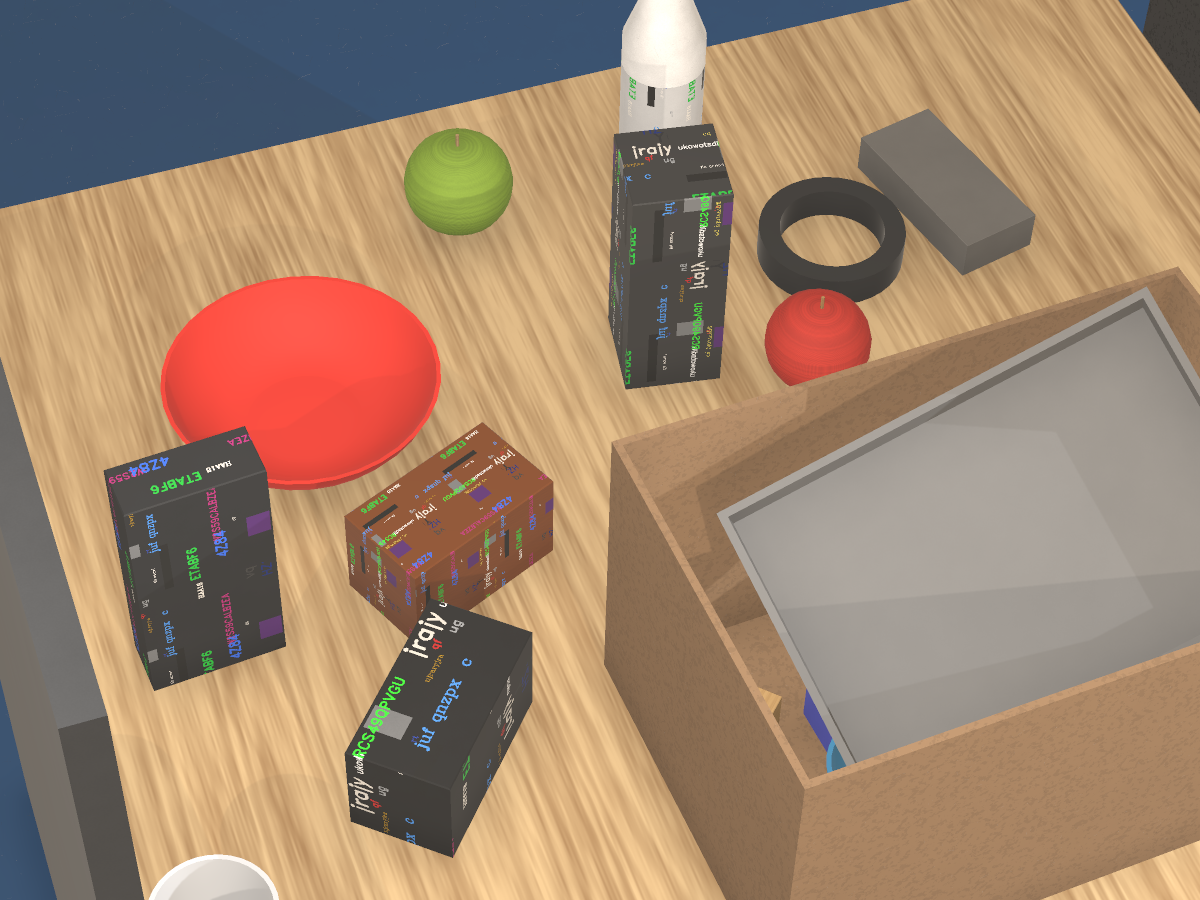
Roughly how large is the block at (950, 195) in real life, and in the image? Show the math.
Actual span ≈ 13.7 cm
Endpoints: (884, 127), (1007, 254)
Apparent span = √((1007 - 884)² + (254 - 127)²) = 177 px
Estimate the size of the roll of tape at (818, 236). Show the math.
Actual span ≈ 10.5 cm
Endpoints: (758, 229), (903, 247)
Apparent span = √((903 - 758)² + (247 - 229)²) = 146 px
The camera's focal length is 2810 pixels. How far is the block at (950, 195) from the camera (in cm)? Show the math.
Depth = focal length × actual span / apparent span = 2810 × 13.7 / 177 = 217.5 cm
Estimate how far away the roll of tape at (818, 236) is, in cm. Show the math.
Depth = focal length × actual span / apparent span = 2810 × 10.5 / 146 = 202.1 cm
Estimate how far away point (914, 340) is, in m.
1.99
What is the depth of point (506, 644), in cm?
171.7
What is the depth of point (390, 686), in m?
1.70
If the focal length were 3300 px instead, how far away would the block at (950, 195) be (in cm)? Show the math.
Depth = focal length × actual span / apparent span = 3300 × 13.7 / 177 = 255.4 cm
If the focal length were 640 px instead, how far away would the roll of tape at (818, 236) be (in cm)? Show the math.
Depth = focal length × actual span / apparent span = 640 × 10.5 / 146 = 46.0 cm
